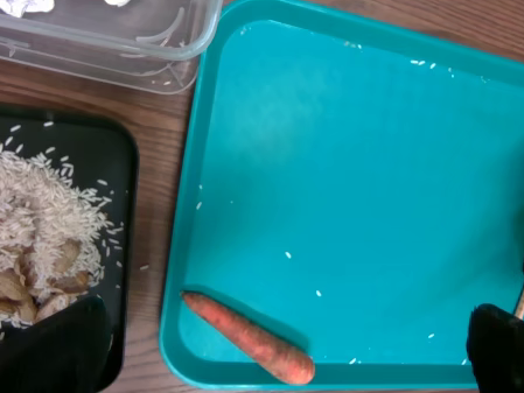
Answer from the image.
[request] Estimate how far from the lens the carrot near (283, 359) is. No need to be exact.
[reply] 30 centimetres
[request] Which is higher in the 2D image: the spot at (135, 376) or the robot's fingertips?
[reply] the robot's fingertips
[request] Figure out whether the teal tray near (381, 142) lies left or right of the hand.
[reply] right
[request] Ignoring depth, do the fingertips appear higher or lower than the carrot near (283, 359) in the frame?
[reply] higher
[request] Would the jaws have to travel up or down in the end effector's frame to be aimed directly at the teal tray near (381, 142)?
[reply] down
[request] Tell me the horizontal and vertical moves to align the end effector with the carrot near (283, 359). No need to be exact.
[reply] 1 centimetre left and 18 centimetres down
